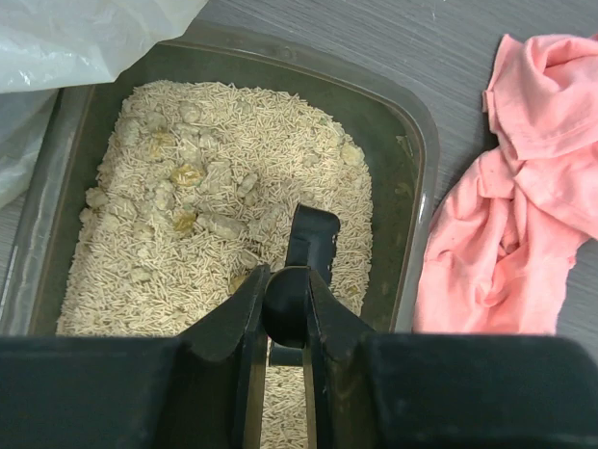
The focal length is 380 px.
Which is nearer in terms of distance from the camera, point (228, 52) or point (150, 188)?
point (228, 52)

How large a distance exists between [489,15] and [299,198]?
279 mm

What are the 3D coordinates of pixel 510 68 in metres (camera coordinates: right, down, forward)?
(0.202, -0.148, 0.365)

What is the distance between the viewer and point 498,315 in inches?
13.57

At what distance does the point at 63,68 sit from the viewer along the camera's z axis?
116 mm

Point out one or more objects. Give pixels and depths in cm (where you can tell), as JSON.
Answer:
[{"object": "clumps", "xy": [195, 198], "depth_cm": 28.7}, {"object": "litter box", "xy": [403, 164], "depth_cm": 29.3}, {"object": "scoop", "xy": [311, 238]}]

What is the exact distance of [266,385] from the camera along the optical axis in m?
0.30

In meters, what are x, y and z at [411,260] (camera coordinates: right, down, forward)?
(0.070, 0.023, 0.238)

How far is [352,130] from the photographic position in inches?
12.80

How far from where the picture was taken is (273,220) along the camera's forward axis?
0.30 metres

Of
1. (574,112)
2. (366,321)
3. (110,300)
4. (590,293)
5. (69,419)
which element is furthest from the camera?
(590,293)

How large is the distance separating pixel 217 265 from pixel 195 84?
0.468 ft

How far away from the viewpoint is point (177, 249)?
0.921ft

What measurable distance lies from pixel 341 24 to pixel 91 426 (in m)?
0.38

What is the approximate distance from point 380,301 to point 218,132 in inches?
7.22

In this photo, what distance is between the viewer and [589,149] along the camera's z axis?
33.5 centimetres

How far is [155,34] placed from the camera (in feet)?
0.42

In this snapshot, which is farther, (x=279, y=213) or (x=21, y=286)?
(x=279, y=213)
